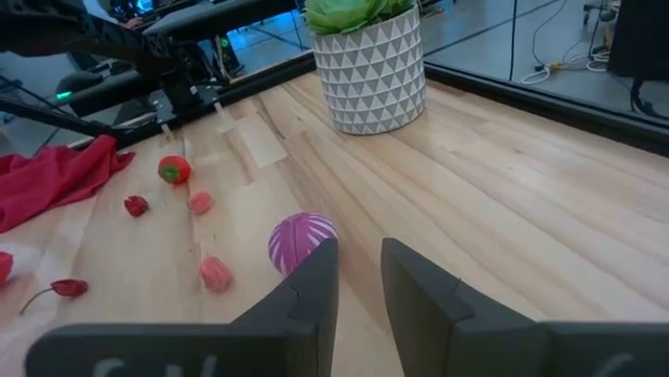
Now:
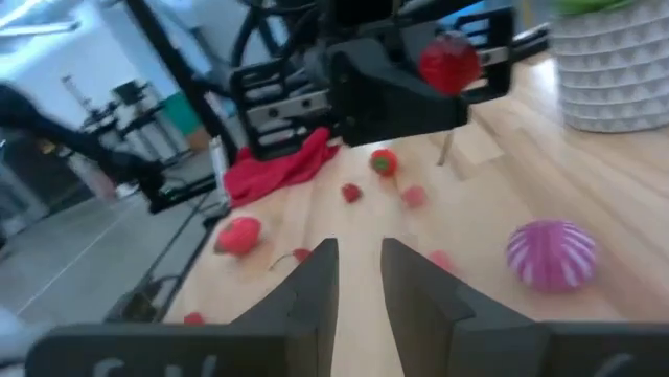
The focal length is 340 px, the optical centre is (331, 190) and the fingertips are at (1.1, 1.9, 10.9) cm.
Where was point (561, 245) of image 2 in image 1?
[306, 235]
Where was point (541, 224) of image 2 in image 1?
[293, 217]
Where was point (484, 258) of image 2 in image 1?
[257, 256]
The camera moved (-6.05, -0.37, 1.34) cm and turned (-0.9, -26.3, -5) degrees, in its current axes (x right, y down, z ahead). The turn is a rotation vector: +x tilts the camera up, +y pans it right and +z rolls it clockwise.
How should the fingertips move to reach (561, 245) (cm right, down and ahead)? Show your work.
In image 1: (306, 235)
Lens distortion: small
With the camera's turn undone = (306, 235) rotated by (0.9, 26.3, 5) degrees = (465, 237)
Shift in x = 465 − 561 = -96 px
Pixels from centre = 465 − 331 = 134 px
Depth = (focal length × move right − pixels from centre × move ahead) ÷ shift = (340 × (-6.05) − 134 × 1.34) ÷ (-96) = (-2057 − 179.56) ÷ (-96) = -2236.56 ÷ (-96) = 23.3 cm
Right of the camera ≈ 16.0 cm
Down from the camera ≈ 3.8 cm
Offset = (right, down, depth) − fingertips = (16.0, 3.8, 23.3) − (1.1, 1.9, 10.9) = (14.9, 1.9, 12.4) cm
Would the fingertips close on that exact spot? no
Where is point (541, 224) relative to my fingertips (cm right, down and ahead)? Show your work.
In image 1: (293, 217)
Lens distortion: small
With the camera's turn undone = (293, 217) rotated by (0.9, 26.3, 5) degrees = (452, 216)
Shift in x = 452 − 541 = -89 px
Pixels from centre = 452 − 331 = 121 px
Depth = (focal length × move right − pixels from centre × move ahead) ÷ shift = (340 × (-6.05) − 121 × 1.34) ÷ (-89) = (-2057 − 162.14) ÷ (-89) = -2219.14 ÷ (-89) = 24.9 cm
Right of the camera ≈ 15.6 cm
Down from the camera ≈ 2.5 cm
Offset = (right, down, depth) − fingertips = (15.6, 2.5, 24.9) − (1.1, 1.9, 10.9) = (14.5, 0.6, 14.0) cm
Would the fingertips close on that exact spot? no
